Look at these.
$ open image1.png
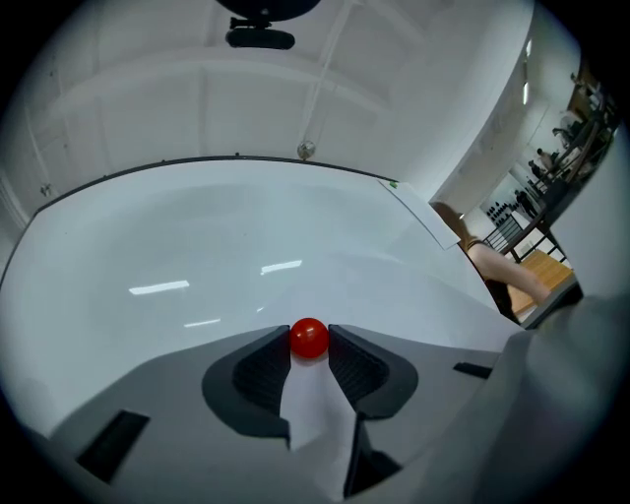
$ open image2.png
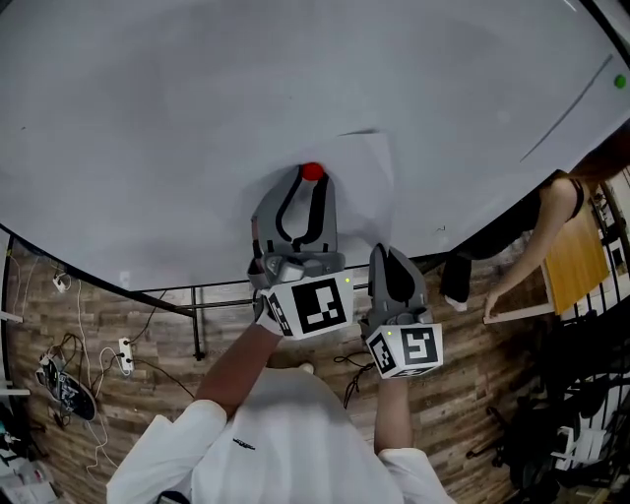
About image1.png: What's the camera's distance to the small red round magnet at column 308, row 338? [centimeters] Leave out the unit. 10.5
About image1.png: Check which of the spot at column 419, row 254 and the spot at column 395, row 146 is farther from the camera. spot at column 395, row 146
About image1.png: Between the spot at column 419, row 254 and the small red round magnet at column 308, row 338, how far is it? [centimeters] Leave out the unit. 23.7
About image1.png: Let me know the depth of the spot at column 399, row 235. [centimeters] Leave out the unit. 24.7
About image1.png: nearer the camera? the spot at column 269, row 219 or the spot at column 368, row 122 spot at column 269, row 219
